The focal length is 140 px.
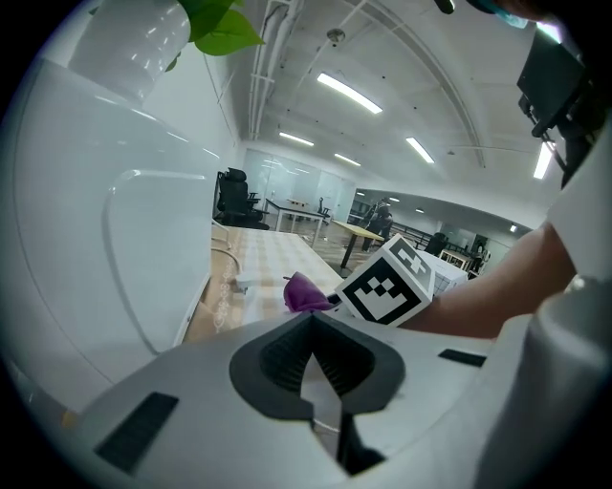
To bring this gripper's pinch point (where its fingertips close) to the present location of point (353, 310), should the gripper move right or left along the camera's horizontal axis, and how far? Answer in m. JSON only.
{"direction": "right", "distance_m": 0.035}

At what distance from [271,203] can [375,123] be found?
12.469ft

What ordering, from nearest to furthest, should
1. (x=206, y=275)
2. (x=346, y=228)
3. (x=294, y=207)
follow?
1. (x=206, y=275)
2. (x=346, y=228)
3. (x=294, y=207)

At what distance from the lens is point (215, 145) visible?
2.028 metres

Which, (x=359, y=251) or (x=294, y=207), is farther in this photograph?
(x=359, y=251)

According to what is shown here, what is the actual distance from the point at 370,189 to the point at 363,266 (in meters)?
5.875

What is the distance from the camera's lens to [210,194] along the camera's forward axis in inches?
8.40

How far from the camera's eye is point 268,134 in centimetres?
446.2

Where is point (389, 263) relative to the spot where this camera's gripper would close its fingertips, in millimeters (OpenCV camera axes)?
(60, -36, 2)

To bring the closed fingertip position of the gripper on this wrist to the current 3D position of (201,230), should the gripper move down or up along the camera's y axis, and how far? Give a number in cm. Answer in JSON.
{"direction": "up", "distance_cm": 7.2}

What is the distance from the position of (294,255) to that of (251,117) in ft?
13.715

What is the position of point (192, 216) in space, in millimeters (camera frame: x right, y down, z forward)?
(-153, -34, 160)

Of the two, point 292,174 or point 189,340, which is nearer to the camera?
point 189,340

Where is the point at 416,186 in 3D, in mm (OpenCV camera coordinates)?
(3595, -1855, 3990)

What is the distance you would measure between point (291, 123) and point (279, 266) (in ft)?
18.832

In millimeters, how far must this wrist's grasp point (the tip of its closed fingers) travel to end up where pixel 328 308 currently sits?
109

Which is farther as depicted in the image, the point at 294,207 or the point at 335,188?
the point at 335,188

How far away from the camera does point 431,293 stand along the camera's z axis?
0.321ft

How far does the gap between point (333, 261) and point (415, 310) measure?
253.2cm

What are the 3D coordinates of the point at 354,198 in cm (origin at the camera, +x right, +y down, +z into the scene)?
(189.1, -182.7, 569.0)

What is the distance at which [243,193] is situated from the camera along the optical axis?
76.67 inches

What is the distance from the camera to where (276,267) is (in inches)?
16.61

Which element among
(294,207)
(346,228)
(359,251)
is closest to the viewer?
(346,228)

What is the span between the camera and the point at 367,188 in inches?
205.00

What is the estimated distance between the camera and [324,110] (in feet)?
10.900

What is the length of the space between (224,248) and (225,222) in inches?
59.72

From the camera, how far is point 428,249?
2661 millimetres
